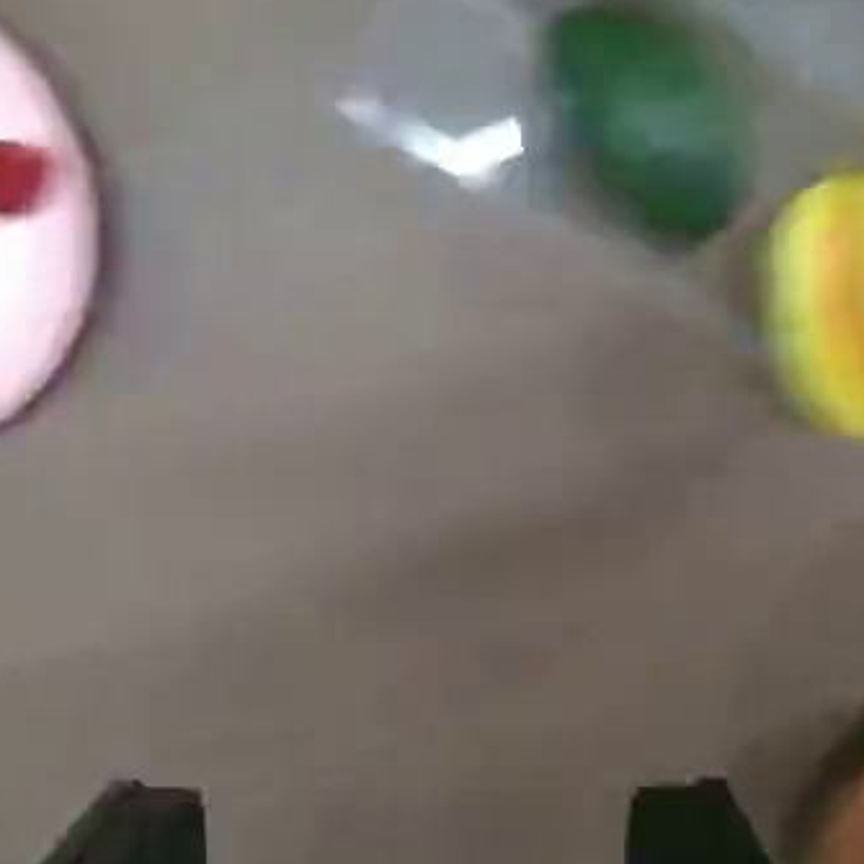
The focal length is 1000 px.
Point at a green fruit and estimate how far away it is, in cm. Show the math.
Location: (653, 109)
Edges: (625, 2), (684, 237)
Span in pixels = √((684 − 625)² + (237 − 2)²) = 242 px
Real span ≈ 8.6 cm
Distance from the camera = focal length × real span ÷ span in pixels = 1000 × 8.6 ÷ 242 = 35.5 cm
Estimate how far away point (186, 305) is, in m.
0.44
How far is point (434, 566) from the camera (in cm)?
47.3
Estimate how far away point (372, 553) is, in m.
0.47
